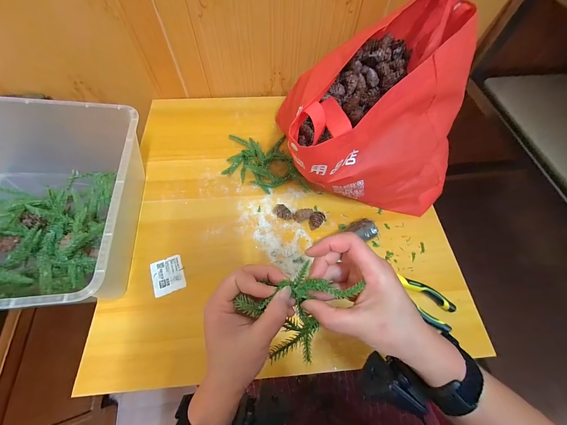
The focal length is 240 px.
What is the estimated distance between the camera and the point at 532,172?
50.8 centimetres

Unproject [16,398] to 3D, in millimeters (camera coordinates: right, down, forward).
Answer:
(-494, 345, 444)

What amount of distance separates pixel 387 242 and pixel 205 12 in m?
0.558

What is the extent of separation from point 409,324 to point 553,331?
101.6 cm

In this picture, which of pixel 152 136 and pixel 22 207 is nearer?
pixel 22 207

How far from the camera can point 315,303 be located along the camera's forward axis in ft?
0.685

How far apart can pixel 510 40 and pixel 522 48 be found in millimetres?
32

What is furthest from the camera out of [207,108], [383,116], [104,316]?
[207,108]

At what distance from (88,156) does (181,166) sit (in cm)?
37.8

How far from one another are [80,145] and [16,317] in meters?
0.432

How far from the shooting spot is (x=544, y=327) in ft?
2.616

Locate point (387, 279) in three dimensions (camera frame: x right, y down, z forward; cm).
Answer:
(8.4, 5.4, 19.4)

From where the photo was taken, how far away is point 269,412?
1.210 feet

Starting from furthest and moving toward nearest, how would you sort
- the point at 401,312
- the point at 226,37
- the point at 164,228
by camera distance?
1. the point at 226,37
2. the point at 164,228
3. the point at 401,312

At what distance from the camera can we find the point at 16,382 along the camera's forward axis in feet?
1.469

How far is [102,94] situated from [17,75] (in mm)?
159

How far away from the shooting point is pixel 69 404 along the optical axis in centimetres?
55.2

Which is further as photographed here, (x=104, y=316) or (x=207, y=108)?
(x=207, y=108)

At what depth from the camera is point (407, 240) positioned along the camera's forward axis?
44.2 cm

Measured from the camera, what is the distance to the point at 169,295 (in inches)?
14.92

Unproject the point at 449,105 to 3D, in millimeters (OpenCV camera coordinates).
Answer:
(265, -170, 383)

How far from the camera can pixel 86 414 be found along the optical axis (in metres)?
0.592

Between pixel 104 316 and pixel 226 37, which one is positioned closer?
pixel 104 316
